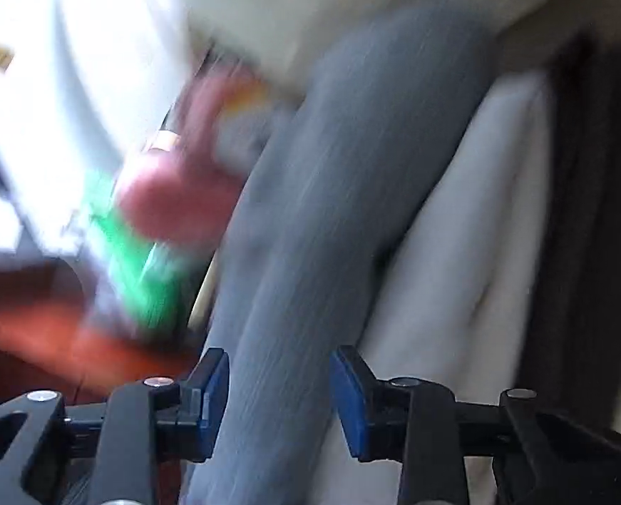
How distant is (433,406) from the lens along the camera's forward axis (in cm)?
9.1

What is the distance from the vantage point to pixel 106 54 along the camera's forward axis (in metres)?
0.985

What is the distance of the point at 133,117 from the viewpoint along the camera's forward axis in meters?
1.002

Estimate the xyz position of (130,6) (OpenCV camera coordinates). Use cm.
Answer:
(-37.2, -51.9, 98.8)

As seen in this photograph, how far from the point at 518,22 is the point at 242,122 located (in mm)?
236

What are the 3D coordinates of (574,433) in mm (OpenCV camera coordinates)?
(45, 30, 78)

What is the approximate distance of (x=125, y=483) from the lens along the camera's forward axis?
0.204 feet

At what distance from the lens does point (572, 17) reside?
32.1 cm

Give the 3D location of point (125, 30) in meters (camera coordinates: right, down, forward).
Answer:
(-0.380, -0.462, 0.990)

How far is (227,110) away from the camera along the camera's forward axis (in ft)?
1.364

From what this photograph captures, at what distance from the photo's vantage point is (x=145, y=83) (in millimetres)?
1004

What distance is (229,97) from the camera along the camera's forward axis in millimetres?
413

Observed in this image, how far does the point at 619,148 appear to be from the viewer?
23.4cm
